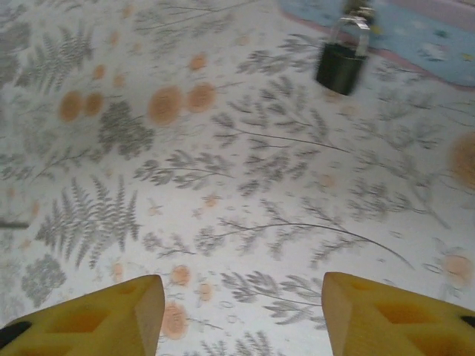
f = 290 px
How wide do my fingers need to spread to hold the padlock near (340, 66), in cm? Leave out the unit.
3.0
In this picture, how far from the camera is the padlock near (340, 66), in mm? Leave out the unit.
198
